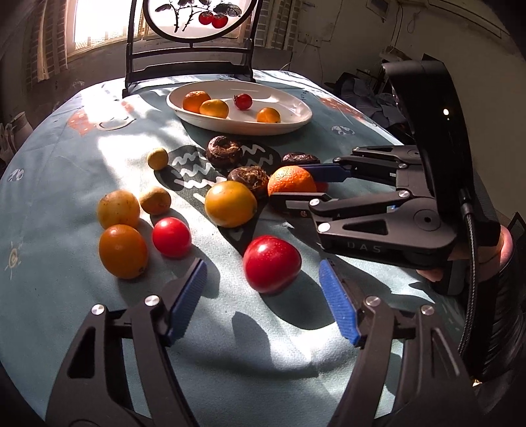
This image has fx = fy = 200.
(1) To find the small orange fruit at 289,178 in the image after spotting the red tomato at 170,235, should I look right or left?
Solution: Right.
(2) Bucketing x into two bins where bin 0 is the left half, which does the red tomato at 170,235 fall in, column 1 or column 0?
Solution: Column 0.
